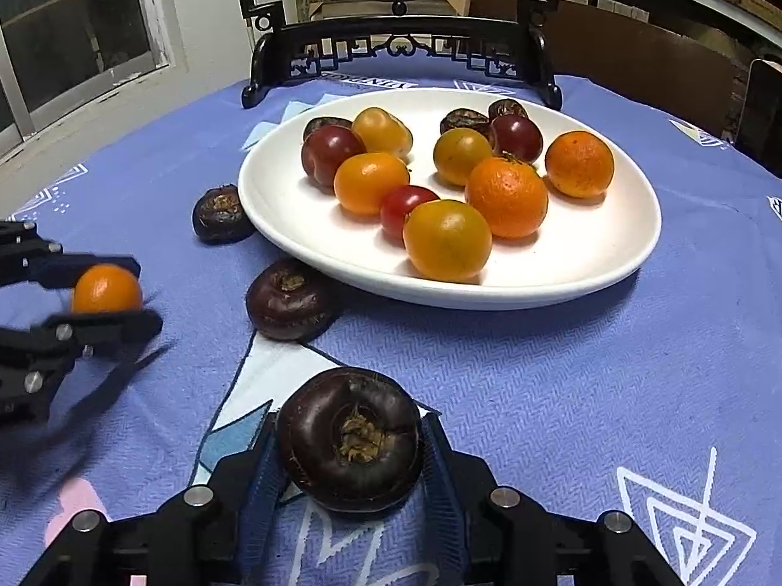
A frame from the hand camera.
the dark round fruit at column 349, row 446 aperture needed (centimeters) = 4.0
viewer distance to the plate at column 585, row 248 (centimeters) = 18.1
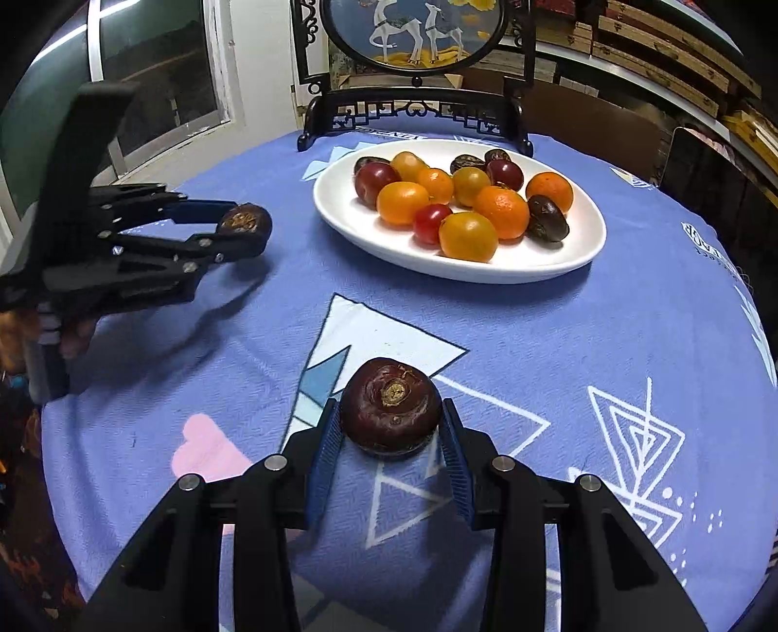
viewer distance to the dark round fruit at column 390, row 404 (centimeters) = 11.2
